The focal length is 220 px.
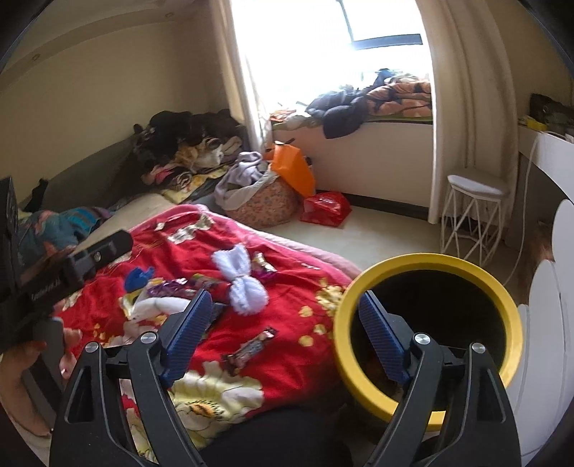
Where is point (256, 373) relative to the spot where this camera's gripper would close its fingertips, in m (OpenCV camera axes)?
(-0.036, 0.127, 0.096)

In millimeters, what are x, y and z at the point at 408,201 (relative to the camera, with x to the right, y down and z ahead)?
(835, -230, 1320)

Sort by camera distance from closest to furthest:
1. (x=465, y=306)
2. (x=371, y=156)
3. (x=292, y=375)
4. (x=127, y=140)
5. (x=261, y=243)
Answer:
(x=292, y=375)
(x=465, y=306)
(x=261, y=243)
(x=371, y=156)
(x=127, y=140)

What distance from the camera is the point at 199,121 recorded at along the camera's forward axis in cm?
161.7

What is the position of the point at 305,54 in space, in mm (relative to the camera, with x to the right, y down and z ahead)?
(191, -1784, 1629)

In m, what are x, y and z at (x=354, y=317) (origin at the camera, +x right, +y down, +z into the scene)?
(0.090, 0.106, 0.264)

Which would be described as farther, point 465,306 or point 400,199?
point 400,199

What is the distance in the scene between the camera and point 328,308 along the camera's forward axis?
29.6cm

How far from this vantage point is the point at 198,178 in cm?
168.7

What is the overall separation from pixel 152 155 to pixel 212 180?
0.569m

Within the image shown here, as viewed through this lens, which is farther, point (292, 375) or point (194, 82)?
point (194, 82)

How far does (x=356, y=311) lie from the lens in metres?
0.269

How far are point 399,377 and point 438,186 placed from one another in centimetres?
114.9

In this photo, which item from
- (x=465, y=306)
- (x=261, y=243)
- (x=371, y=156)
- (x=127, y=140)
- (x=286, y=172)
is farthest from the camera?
(x=127, y=140)

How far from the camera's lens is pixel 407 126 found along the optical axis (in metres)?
1.057

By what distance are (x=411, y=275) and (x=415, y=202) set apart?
1211 millimetres

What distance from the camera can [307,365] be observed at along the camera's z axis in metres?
0.235

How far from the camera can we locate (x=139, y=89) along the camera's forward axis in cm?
163.8

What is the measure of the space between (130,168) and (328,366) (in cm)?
230.8

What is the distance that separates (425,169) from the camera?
1.116 m

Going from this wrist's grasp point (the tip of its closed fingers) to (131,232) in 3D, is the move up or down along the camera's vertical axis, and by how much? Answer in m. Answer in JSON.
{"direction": "up", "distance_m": 0.050}

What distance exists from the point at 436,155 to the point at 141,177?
2345mm

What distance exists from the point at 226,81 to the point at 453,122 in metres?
1.825

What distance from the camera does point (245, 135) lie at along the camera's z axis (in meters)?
1.804

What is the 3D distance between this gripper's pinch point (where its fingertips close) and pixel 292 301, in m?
0.195

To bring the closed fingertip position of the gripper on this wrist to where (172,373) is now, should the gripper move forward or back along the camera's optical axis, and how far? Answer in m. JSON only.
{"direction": "back", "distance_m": 0.064}

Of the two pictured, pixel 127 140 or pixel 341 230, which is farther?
pixel 127 140
